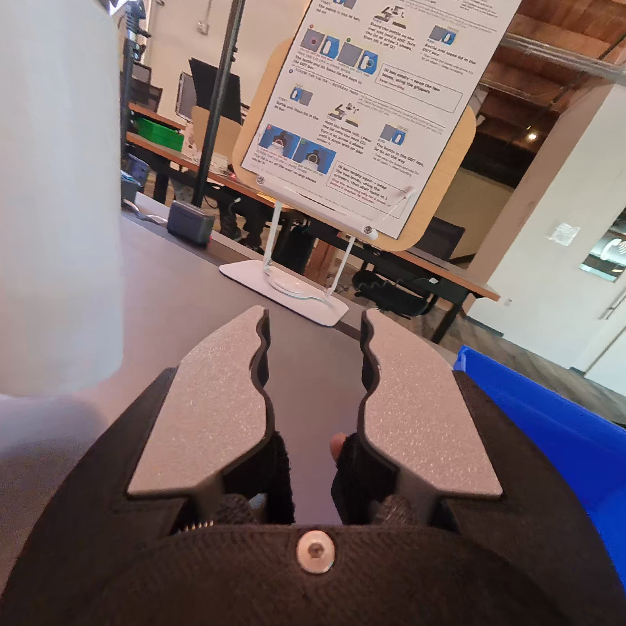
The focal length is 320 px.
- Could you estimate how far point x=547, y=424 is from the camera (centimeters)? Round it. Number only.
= 33
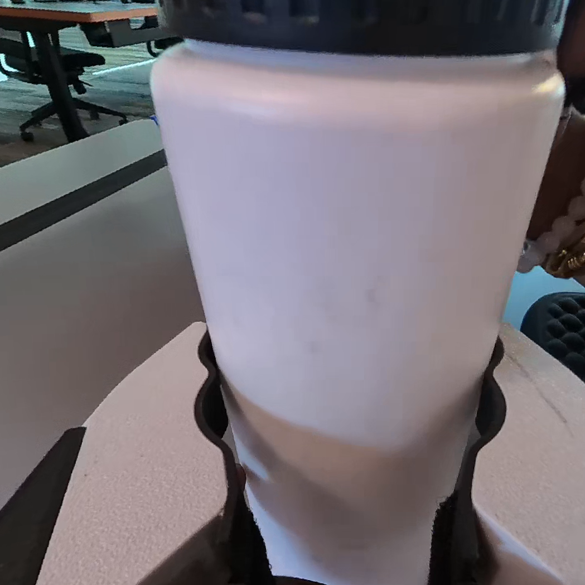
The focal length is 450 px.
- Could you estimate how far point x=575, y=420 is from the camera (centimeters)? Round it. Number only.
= 8
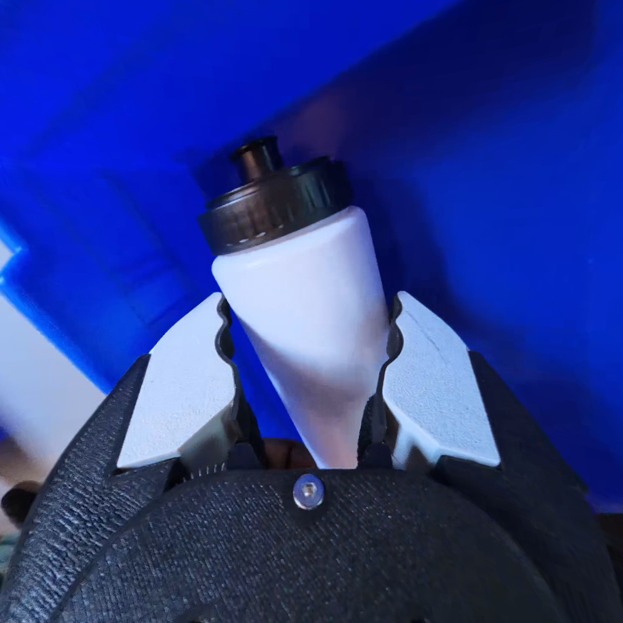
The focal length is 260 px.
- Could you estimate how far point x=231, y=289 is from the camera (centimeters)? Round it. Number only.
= 10
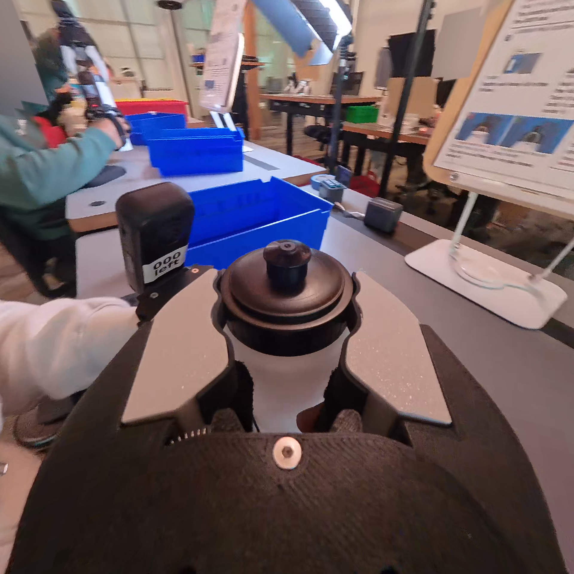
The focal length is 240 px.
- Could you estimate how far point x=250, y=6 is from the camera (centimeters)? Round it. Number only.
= 397
